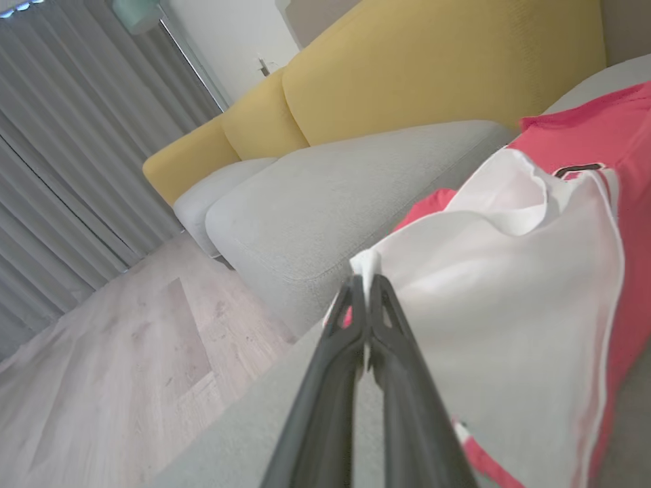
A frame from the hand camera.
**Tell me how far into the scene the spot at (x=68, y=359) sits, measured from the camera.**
1.90 meters.

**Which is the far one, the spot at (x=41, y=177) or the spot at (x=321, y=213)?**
The spot at (x=41, y=177).

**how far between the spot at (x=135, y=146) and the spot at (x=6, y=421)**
2.21 meters.

